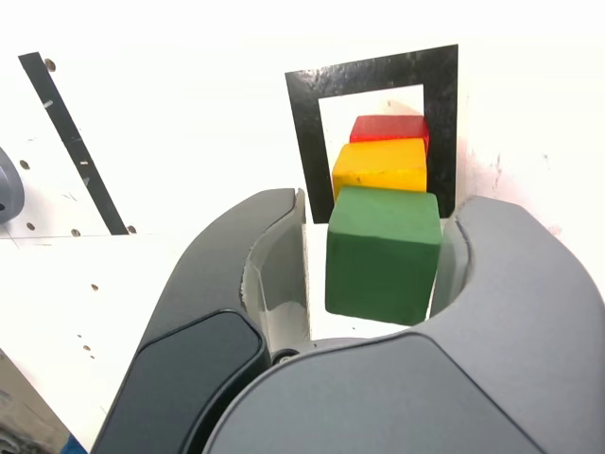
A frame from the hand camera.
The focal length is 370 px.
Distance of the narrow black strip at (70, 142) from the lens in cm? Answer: approximately 28.8 cm
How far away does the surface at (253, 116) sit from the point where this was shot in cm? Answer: approximately 24.3 cm
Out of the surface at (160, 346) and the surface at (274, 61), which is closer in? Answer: the surface at (160, 346)
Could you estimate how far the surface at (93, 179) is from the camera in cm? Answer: approximately 30.2 cm
